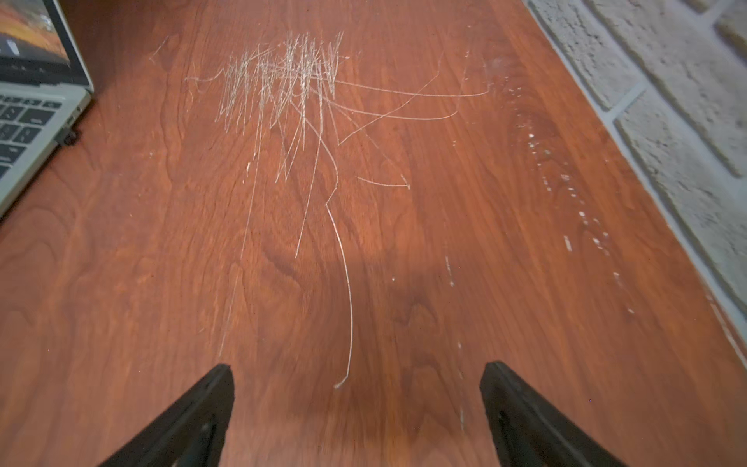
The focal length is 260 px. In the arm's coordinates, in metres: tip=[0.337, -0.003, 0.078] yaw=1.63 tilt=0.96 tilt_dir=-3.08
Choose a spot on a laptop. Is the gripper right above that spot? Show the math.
Laptop: pixel (60, 86)
Going straight down, the gripper lands at: (366, 381)
Offset right in the picture ≈ -0.287 m
Offset up in the picture ≈ 0.224 m
Picture right, in the arm's axes = (cos(yaw), sin(yaw)) = (cos(1.63), sin(1.63)) = (-0.059, 0.998)
Picture up, in the arm's axes = (-sin(yaw), cos(yaw)) = (-0.998, -0.059)
Move = offset right · picture right + offset up · picture up = -0.287 · (-0.059, 0.998) + 0.224 · (-0.998, -0.059) = (-0.207, -0.300) m
New position = tip + move = (0.337, -0.003) + (-0.207, -0.300) = (0.130, -0.303) m
Distance to move = √((-0.207)² + (-0.300)²) = 0.364 m
Lined up (within 0.02 m)? 0.364 ≥ 0.02, so no
